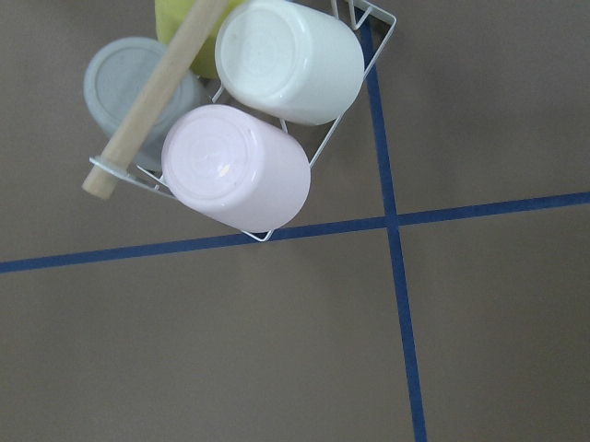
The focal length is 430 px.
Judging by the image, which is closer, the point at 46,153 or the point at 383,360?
the point at 383,360

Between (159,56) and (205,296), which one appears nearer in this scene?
(159,56)

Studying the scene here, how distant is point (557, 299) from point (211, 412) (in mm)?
310

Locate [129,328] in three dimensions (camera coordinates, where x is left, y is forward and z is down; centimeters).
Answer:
(14.8, 38.3, 9.4)

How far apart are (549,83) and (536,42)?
0.04 metres

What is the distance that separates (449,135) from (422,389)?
219 mm

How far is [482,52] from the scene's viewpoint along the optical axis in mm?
376

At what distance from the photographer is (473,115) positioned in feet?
1.22

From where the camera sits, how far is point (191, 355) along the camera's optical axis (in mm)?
378

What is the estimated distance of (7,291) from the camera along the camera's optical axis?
0.39 m

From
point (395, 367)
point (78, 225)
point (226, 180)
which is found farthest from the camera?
point (78, 225)

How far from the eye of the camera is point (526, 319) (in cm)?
35.9

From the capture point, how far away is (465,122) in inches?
14.68

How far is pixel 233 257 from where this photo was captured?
1.248ft

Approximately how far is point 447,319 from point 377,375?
76 millimetres

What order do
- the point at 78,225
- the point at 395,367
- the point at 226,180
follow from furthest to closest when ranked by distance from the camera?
the point at 78,225
the point at 395,367
the point at 226,180

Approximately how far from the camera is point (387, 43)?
15.04 inches

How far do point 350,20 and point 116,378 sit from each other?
0.38 m

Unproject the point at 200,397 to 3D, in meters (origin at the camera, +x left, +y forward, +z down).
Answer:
(0.083, 0.375, 0.152)

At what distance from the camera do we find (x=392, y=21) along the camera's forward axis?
0.38 meters

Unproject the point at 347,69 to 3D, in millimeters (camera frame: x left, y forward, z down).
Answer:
(-31, 259, -93)

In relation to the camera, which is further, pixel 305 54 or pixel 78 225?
pixel 78 225

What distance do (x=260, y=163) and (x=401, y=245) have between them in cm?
19.4
